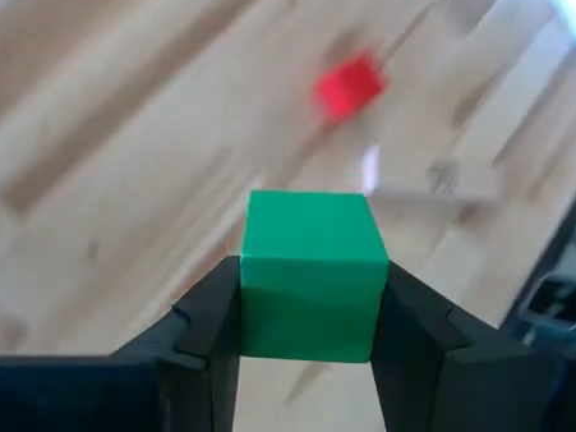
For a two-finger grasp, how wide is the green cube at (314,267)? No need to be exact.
3cm.
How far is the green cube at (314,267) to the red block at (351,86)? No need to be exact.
21cm.
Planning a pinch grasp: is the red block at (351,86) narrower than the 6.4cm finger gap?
Yes.
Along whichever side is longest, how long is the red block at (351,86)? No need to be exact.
4cm.
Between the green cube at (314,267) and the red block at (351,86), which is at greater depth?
The red block.
